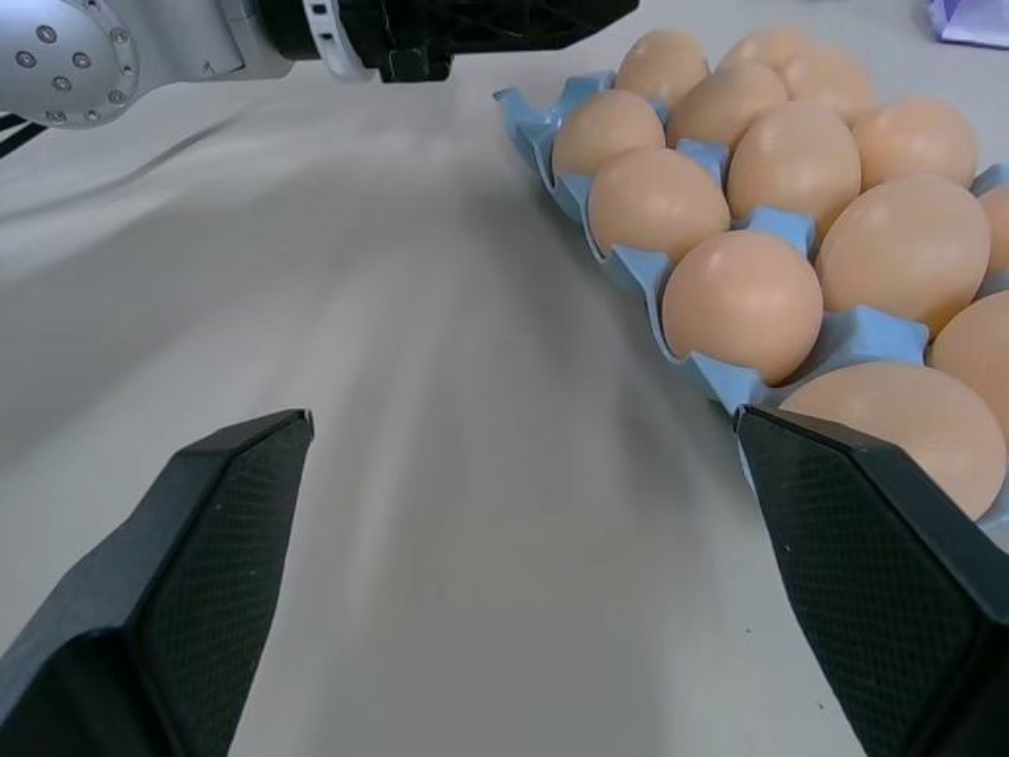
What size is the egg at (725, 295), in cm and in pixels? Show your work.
Real span ≈ 4.0 cm
Edge pixels: (668, 278), (821, 325)
Span in the image = √((821 − 668)² + (325 − 278)²) = 160 px
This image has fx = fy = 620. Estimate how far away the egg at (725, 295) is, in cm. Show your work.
Distance = focal length × real span / span in the image = 620 × 4.0 / 160 = 15.5 cm
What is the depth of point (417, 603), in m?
0.147
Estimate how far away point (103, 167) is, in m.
0.319
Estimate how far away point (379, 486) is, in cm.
17.2
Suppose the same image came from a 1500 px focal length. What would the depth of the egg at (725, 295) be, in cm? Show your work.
Distance = focal length × real span / span in the image = 1500 × 4.0 / 160 = 37.5 cm
